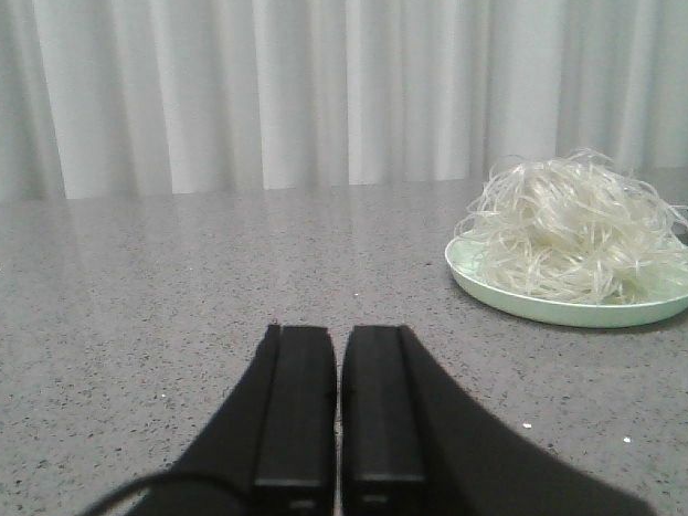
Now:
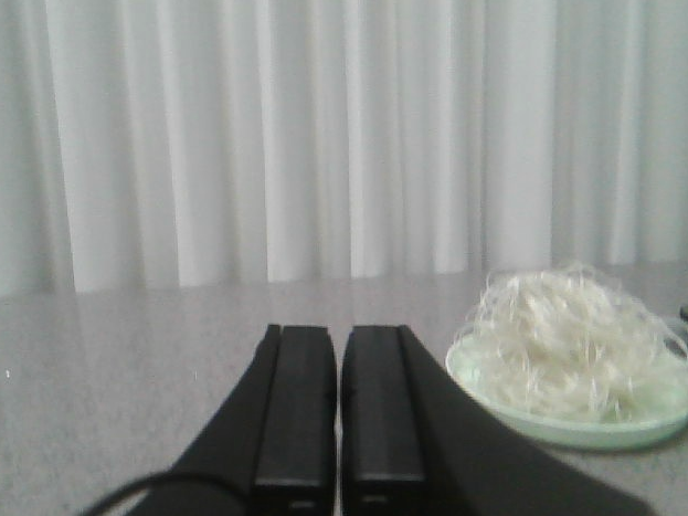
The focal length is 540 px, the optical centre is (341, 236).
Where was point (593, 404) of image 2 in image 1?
[597, 287]
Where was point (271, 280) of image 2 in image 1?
[266, 187]
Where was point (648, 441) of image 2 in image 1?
[651, 321]
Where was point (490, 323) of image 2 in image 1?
[493, 212]
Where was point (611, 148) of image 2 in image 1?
[623, 47]
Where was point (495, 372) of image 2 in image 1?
[495, 259]
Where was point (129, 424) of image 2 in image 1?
[125, 311]
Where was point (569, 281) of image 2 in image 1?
[577, 168]
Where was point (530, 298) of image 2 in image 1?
[536, 185]
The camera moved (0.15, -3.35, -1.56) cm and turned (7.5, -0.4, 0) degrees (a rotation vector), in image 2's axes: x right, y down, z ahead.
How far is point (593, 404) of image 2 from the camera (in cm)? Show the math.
In image 1: (597, 287)
Lens distortion: small
With the camera's turn undone = (597, 287) rotated by (-7.5, 0.4, 0) degrees = (607, 360)
Disparity in y = 360 - 404 = -44 px
Pixels from centre = 360 - 236 = 124 px
Depth = (focal length * move down - pixels from centre * move ahead) / disparity = (540 * (-3.35) - 124 * (-1.56)) / (-44) = (-1809 - (-193.44)) / (-44) = -1615.56 / (-44) = 36.7 cm
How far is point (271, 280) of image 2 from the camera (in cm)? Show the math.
In image 1: (266, 187)
Lens distortion: small
With the camera's turn undone = (266, 187) rotated by (-7.5, 0.4, 0) degrees = (270, 258)
Disparity in y = 258 - 280 = -22 px
Pixels from centre = 258 - 236 = 22 px
Depth = (focal length * move down - pixels from centre * move ahead) / disparity = (540 * (-3.35) - 22 * (-1.56)) / (-22) = (-1809 - (-34.32)) / (-22) = -1774.68 / (-22) = 80.7 cm
